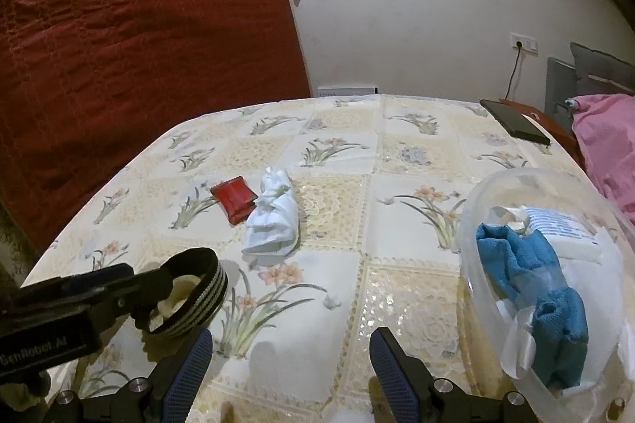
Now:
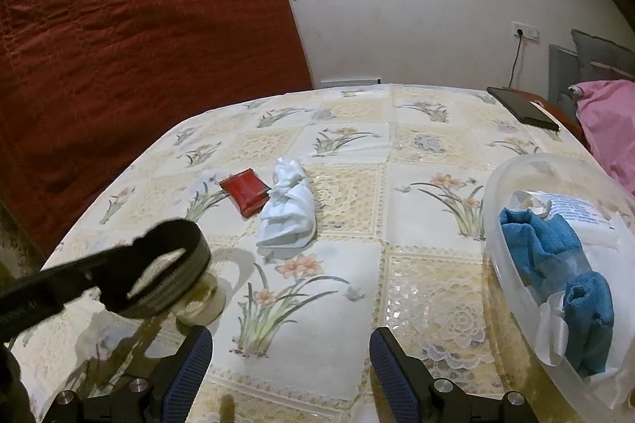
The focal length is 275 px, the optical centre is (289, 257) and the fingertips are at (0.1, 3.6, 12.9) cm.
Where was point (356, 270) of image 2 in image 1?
[335, 279]
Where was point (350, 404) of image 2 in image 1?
[321, 406]
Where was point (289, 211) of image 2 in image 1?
[273, 221]
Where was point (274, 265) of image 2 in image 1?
[257, 271]
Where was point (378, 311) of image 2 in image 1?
[353, 319]
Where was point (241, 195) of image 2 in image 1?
[230, 202]
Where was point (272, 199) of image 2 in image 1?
[258, 208]
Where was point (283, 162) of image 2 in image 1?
[271, 172]
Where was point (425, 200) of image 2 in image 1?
[407, 212]
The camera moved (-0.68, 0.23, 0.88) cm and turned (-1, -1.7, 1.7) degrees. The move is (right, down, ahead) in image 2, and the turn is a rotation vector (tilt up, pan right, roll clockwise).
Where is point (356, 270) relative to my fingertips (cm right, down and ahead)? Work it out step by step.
Match in image 1: (335, 279)
Lens distortion: too large to triangulate
Depth by eye ≈ 16.8 cm
Right of the camera = (x - centre x) * depth / focal length = (356 - 289) * 16.8 / 275 = 4.1 cm
Down from the camera = (y - centre y) * depth / focal length = (270 - 257) * 16.8 / 275 = 0.8 cm
From the fingertips = (right, down, depth) - fingertips = (4.1, 0.8, 16.8) - (0.1, 3.6, 12.9) = (4.0, -2.8, 3.9) cm
Would closing now pinch that exact spot? no
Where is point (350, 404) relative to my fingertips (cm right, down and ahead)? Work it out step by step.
Match in image 1: (321, 406)
Lens distortion: too large to triangulate
Depth by eye ≈ 11.6 cm
Right of the camera ≈ 2.9 cm
Down from the camera ≈ 7.1 cm
From the fingertips = (right, down, depth) - fingertips = (2.9, 7.1, 11.6) - (0.1, 3.6, 12.9) = (2.8, 3.5, -1.3) cm
Would closing now pinch that exact spot? no
